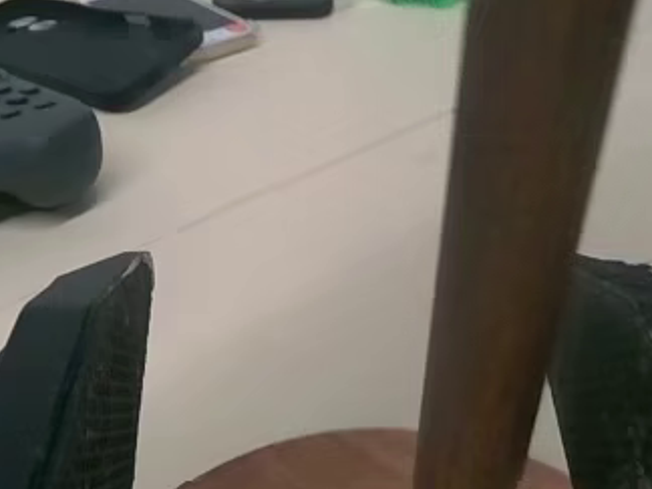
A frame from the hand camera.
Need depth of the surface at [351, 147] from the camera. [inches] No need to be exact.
13 in.
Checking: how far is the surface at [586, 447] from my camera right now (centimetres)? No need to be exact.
9 cm.
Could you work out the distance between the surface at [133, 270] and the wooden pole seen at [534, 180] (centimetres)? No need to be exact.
5 cm.
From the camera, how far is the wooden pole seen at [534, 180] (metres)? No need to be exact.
0.07 m.
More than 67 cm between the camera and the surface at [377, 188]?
No.
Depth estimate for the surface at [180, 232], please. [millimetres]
275 mm.
